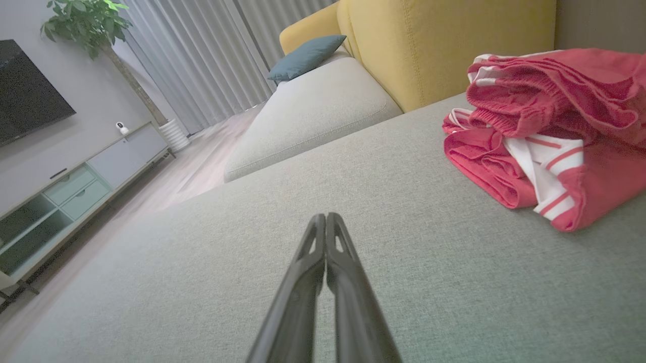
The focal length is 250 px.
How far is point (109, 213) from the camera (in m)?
2.29
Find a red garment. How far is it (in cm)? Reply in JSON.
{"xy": [566, 94], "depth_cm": 16.4}
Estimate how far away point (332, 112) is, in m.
0.69
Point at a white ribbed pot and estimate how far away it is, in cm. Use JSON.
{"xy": [171, 131], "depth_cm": 318.6}
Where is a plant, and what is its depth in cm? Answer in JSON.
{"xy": [86, 23], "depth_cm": 243.1}
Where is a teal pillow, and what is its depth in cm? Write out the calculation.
Pixel: (301, 61)
Edges: (273, 80), (340, 35)
Size in the image = sqrt((340 - 273)^2 + (80 - 35)^2) = 81 px
True size ≈ 55.0 cm
Distance from the camera = focal length * true size / size in the image = 250 * 55.0 / 81 = 169.8 cm
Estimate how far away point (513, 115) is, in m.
0.21
